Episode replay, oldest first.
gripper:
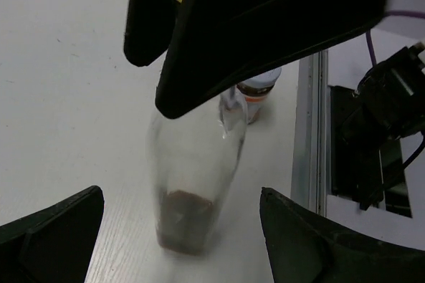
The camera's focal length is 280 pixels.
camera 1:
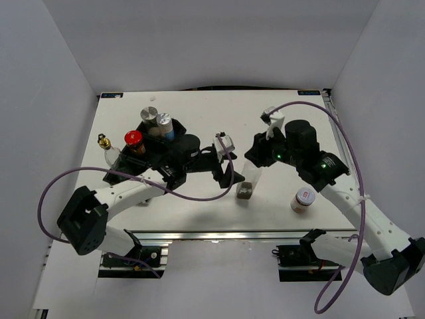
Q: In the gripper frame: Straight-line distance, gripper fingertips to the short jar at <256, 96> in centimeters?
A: 25.5 centimetres.
